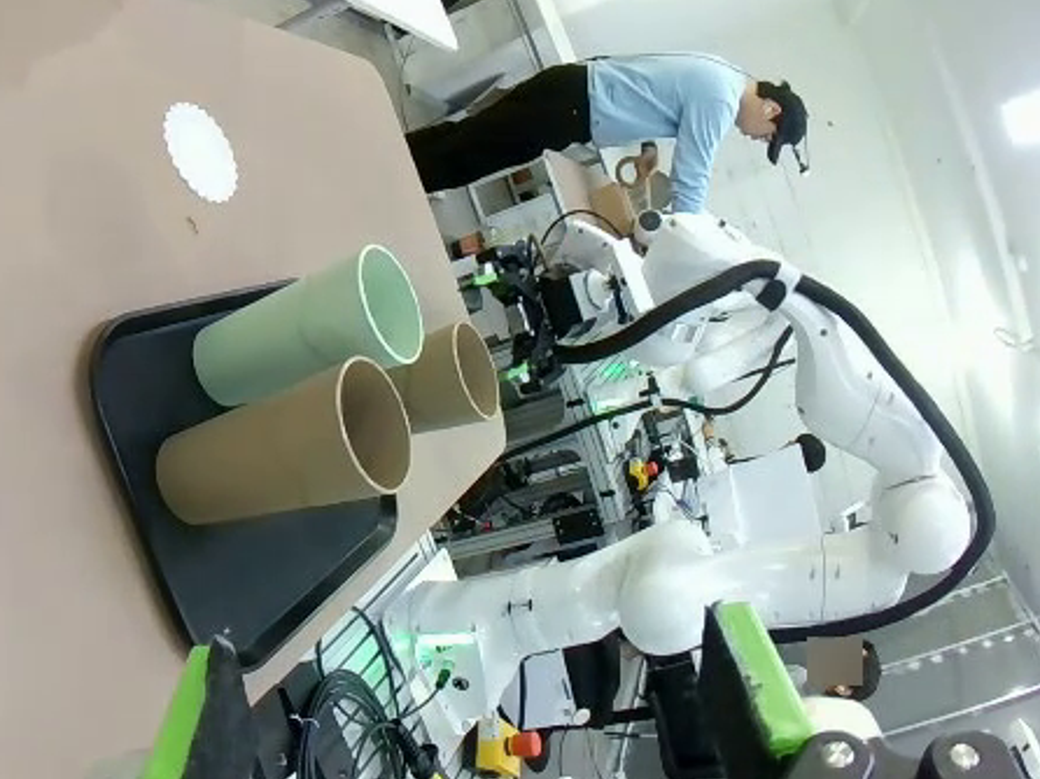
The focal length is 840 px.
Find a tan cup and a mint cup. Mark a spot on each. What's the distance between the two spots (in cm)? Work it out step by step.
Tan cup: pixel (325, 441), depth ≈ 48.7 cm
Mint cup: pixel (355, 311), depth ≈ 55.5 cm
Difference in the image plane ≈ 8.3 cm
Depth difference = 55.5 − 48.7 = 6.8 cm
Total distance = √(difference in the image plane² + depth difference²) = √(8.3² + 6.8²) = 10.7 cm
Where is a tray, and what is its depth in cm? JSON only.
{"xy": [246, 581], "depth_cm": 61.2}
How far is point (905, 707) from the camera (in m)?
3.896
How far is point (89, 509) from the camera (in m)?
0.498
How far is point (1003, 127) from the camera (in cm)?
337.2
